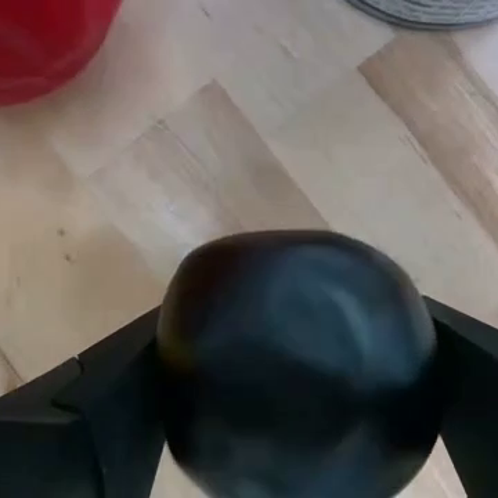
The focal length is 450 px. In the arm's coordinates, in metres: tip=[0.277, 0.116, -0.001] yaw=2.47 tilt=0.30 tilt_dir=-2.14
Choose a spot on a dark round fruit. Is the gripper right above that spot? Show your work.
Dark round fruit: at (299, 356)
Going straight down, the gripper lands at: (306, 322)
Offset right in the image ≈ -0.004 m
Offset up in the image ≈ 0.003 m
Image right, in the arm's axes = (cos(yaw), sin(yaw)) = (cos(2.47), sin(2.47)) = (-0.783, 0.622)
Image up, in the arm's axes = (-sin(yaw), cos(yaw)) = (-0.622, -0.783)
Move = offset right * image right + offset up * image up = -0.004 * (-0.783, 0.622) + 0.003 * (-0.622, -0.783) = (0.001, -0.005) m
New position = tip + move = (0.277, 0.116) + (0.001, -0.005) = (0.278, 0.111) m
Length of the move = sqrt(0.001^2 + (-0.005)^2) = 0.005 m
Lined up (within 0.02 m)? 0.005 < 0.02, so yes
